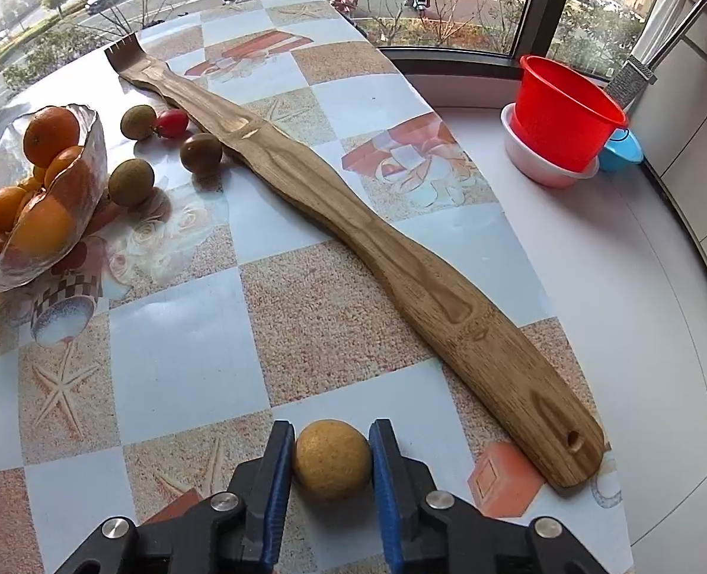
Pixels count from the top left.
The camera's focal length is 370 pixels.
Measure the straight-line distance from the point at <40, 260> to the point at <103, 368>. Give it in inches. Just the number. 2.6
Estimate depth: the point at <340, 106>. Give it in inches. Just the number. 8.1
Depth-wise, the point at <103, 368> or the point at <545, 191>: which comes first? point at <103, 368>
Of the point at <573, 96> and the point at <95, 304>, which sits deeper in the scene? point at <573, 96>
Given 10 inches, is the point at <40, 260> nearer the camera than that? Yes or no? yes
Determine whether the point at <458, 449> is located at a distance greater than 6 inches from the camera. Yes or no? no
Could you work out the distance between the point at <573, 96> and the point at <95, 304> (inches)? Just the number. 48.5
